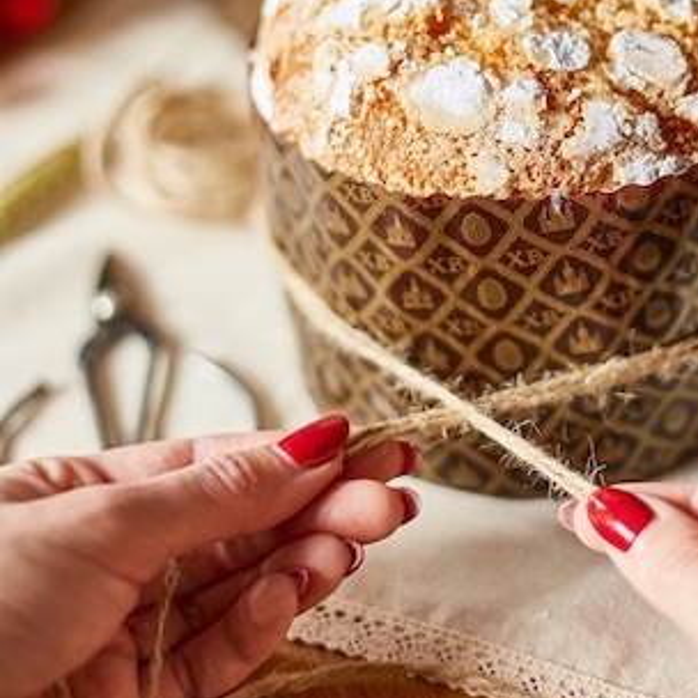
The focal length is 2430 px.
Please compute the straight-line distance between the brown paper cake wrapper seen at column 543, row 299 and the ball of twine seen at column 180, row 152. 6.5 in
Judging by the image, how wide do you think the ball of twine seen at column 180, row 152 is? 1.7 in
